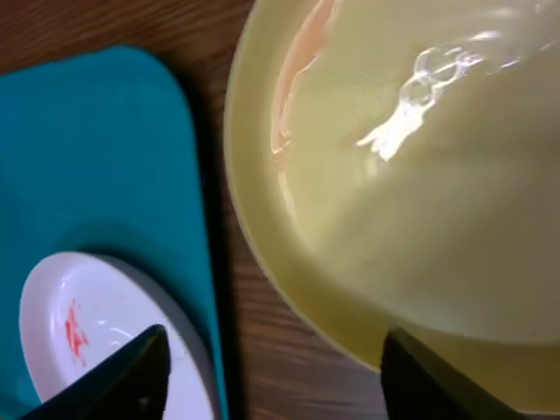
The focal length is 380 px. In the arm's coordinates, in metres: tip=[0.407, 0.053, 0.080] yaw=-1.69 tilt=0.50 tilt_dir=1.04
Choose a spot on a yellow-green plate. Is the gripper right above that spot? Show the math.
Yellow-green plate: pixel (464, 175)
Where the gripper would land: (362, 245)
Offset right in the picture ~ 0.038 m
Offset up in the picture ~ 0.034 m
Picture right, in the arm's axes = (cos(yaw), sin(yaw)) = (cos(-1.69), sin(-1.69)) = (-0.119, -0.993)
Picture up, in the arm's axes = (-sin(yaw), cos(yaw)) = (0.993, -0.119)
Move = offset right * picture right + offset up * picture up = 0.038 * (-0.119, -0.993) + 0.034 * (0.993, -0.119) = (0.029, -0.042) m
New position = tip + move = (0.407, 0.053) + (0.029, -0.042) = (0.436, 0.011) m
Distance to move = sqrt(0.029**2 + (-0.042)**2) = 0.051 m
Lined up (within 0.02 m)? 0.051 >= 0.02, so no
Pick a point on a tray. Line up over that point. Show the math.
Tray: pixel (46, 165)
Where the gripper would land: (362, 245)
Offset right in the picture ~ -0.226 m
Offset up in the picture ~ 0.023 m
Picture right, in the arm's axes = (cos(yaw), sin(yaw)) = (cos(-1.69), sin(-1.69)) = (-0.119, -0.993)
Picture up, in the arm's axes = (-sin(yaw), cos(yaw)) = (0.993, -0.119)
Move = offset right * picture right + offset up * picture up = -0.226 * (-0.119, -0.993) + 0.023 * (0.993, -0.119) = (0.050, 0.222) m
New position = tip + move = (0.407, 0.053) + (0.050, 0.222) = (0.457, 0.275) m
Distance to move = sqrt(0.050**2 + 0.222**2) = 0.228 m
Lined up already (within 0.02 m)? 0.228 >= 0.02, so no
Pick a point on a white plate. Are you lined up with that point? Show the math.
White plate: pixel (92, 340)
Where the gripper would land: (362, 245)
Offset right in the picture ~ -0.197 m
Offset up in the picture ~ -0.106 m
Picture right, in the arm's axes = (cos(yaw), sin(yaw)) = (cos(-1.69), sin(-1.69)) = (-0.119, -0.993)
Picture up, in the arm's axes = (-sin(yaw), cos(yaw)) = (0.993, -0.119)
Move = offset right * picture right + offset up * picture up = -0.197 * (-0.119, -0.993) + (-0.106) * (0.993, -0.119) = (-0.082, 0.208) m
New position = tip + move = (0.407, 0.053) + (-0.082, 0.208) = (0.325, 0.261) m
Distance to move = sqrt((-0.082)**2 + 0.208**2) = 0.224 m
Lined up (within 0.02 m)? 0.224 >= 0.02, so no
